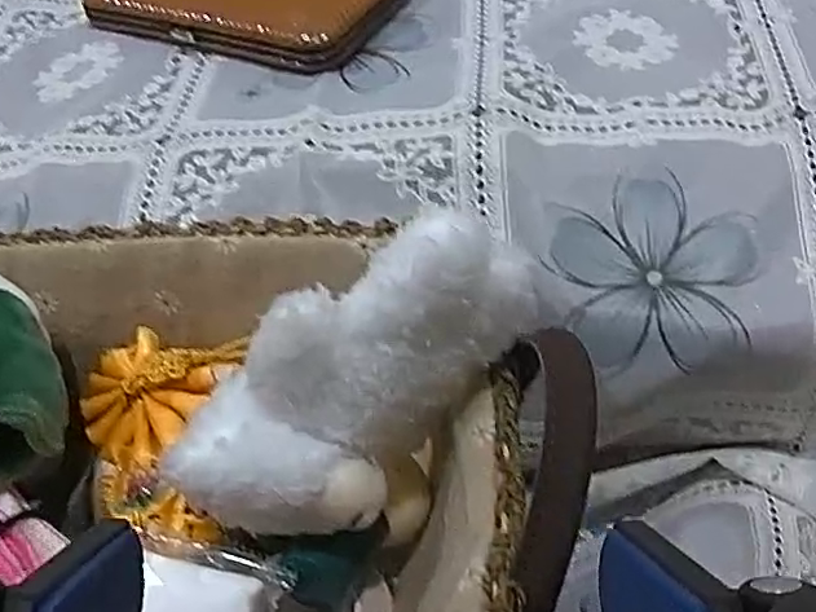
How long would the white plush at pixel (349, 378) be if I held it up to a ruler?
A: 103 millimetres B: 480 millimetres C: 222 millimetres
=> A
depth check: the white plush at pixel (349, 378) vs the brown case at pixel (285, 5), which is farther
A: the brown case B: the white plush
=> A
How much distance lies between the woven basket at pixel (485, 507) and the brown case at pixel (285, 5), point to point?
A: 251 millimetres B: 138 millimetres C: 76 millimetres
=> A
